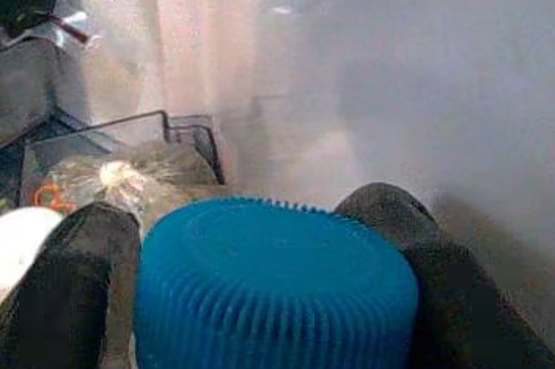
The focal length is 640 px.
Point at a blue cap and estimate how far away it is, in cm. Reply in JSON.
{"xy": [274, 322], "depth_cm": 6.5}
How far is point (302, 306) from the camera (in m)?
0.065
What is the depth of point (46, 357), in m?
0.062
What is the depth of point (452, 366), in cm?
6.3
